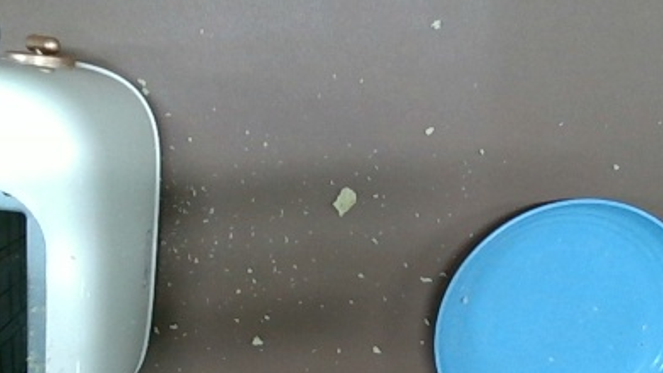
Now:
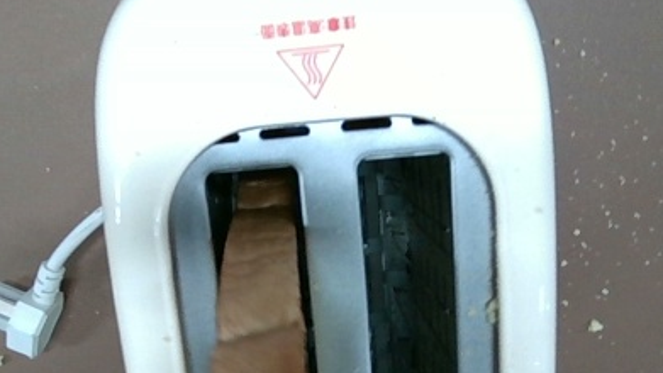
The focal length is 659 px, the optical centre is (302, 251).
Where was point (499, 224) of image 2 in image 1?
[48, 261]
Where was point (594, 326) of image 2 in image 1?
[256, 341]
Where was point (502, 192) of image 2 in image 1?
[48, 243]
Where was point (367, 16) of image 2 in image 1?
out of view
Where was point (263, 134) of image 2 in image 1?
out of view
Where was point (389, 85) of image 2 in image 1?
out of view
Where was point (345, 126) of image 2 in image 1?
out of view
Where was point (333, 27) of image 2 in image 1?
out of view
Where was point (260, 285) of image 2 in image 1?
out of view
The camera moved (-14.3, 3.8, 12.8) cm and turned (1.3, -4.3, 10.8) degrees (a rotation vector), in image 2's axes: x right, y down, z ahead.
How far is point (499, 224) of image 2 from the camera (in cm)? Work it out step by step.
Match in image 1: (48, 261)
Lens distortion: small
Without the rotation = (48, 261) rotated by (-1.3, 4.3, -10.8) degrees = (110, 317)
Parallax in x = 110 - 499 = -389 px
Pixels from centre = 110 - 302 = -192 px
Depth = (focal length * move right - pixels from centre * move ahead) / parallax = (659 * (-14.3) - (-192) * 12.8) / (-389) = (-9423.7 - (-2457.6)) / (-389) = -6966.1 / (-389) = 17.9 cm
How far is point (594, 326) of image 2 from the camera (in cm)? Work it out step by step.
Match in image 1: (256, 341)
Lens distortion: small
Without the rotation = (256, 341) rotated by (-1.3, 4.3, -10.8) degrees = (324, 358)
Parallax in x = 324 - 594 = -270 px
Pixels from centre = 324 - 302 = 22 px
Depth = (focal length * move right - pixels from centre * move ahead) / parallax = (659 * (-14.3) - 22 * 12.8) / (-270) = (-9423.7 - 281.6) / (-270) = -9705.3 / (-270) = 35.9 cm
